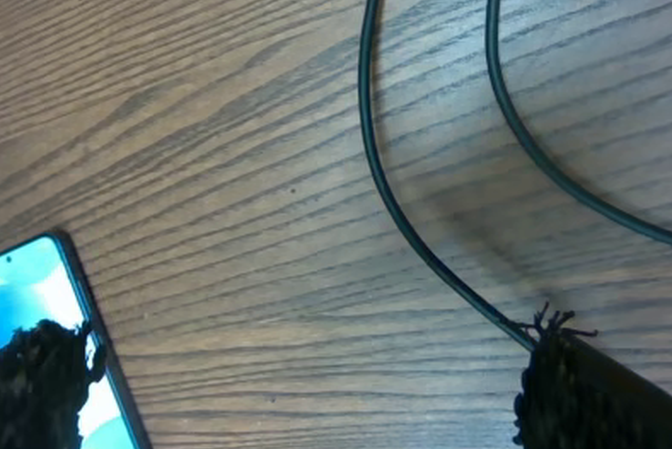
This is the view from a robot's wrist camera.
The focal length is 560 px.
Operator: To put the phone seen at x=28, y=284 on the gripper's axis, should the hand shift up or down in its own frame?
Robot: Down.
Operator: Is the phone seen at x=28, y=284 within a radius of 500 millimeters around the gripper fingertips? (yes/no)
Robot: Yes.
